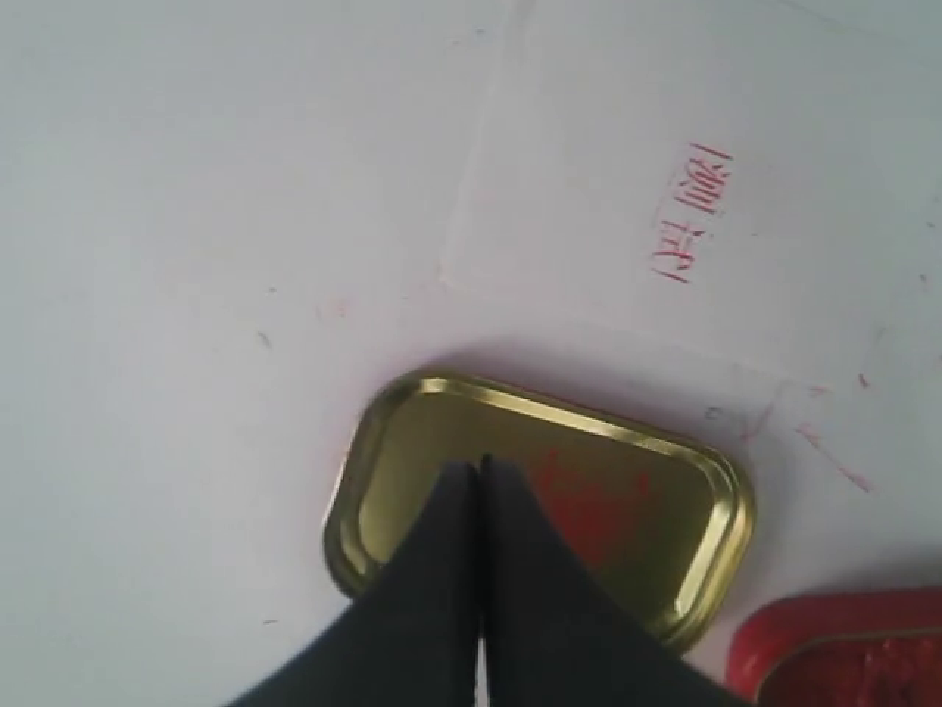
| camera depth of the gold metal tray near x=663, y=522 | 24.6 centimeters. |
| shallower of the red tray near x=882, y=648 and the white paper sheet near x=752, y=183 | The white paper sheet. |
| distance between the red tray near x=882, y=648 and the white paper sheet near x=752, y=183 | 17.3 centimeters. |
